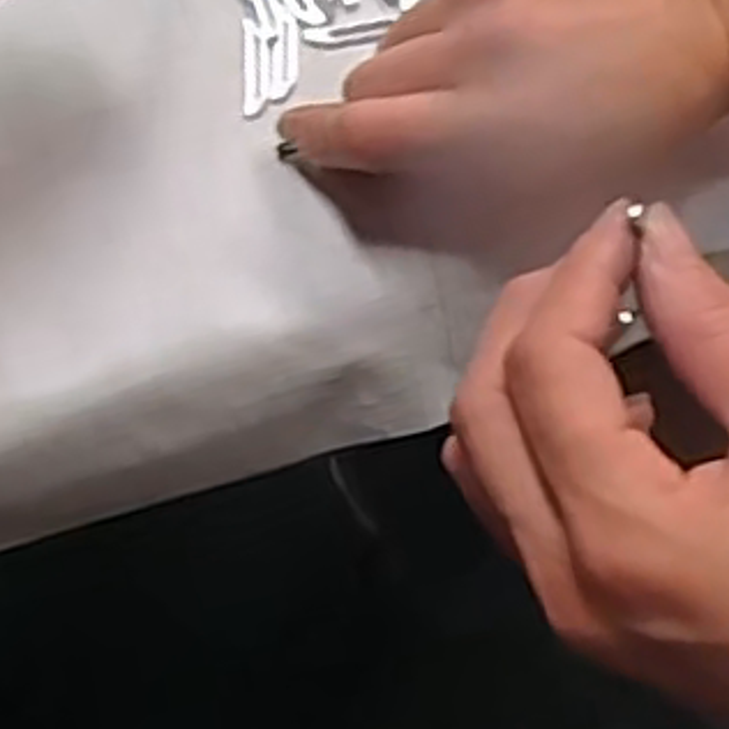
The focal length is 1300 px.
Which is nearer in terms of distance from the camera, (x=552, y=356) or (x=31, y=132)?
(x=552, y=356)

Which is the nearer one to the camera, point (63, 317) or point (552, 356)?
point (552, 356)

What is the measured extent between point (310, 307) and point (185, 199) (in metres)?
0.051

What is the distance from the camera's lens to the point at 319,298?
36.9 cm

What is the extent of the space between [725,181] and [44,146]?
20.3cm

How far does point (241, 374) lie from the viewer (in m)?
0.365

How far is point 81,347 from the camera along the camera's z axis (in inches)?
14.09

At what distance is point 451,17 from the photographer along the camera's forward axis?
34.2cm

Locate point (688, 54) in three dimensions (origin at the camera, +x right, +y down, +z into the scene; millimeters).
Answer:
(83, -80, 343)

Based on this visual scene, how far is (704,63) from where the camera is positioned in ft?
1.128

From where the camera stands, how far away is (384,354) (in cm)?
37.5

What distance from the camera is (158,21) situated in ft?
1.320

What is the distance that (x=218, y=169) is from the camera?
38.4 cm

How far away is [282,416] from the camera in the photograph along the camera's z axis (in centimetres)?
37.5

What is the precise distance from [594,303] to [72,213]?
0.586 ft

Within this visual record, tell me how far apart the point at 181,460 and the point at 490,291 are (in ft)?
0.333

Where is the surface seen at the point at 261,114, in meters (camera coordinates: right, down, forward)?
(-0.031, -0.076, 0.390)

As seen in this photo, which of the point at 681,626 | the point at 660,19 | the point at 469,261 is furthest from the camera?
the point at 469,261

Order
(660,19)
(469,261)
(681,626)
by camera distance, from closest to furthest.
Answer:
(681,626)
(660,19)
(469,261)

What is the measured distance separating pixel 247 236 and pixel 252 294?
0.061ft

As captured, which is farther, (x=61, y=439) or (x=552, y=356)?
(x=61, y=439)

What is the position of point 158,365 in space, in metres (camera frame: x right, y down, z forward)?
(-0.058, 0.000, 0.360)

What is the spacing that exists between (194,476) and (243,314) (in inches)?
2.01
